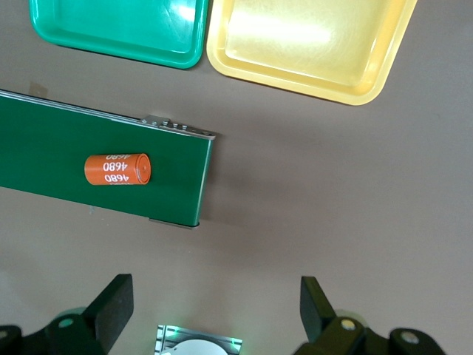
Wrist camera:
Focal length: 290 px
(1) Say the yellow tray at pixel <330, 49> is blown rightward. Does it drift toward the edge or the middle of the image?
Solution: the edge
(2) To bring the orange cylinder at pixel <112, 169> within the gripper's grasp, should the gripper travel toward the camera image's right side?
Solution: no
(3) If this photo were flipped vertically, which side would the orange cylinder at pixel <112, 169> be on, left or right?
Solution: left
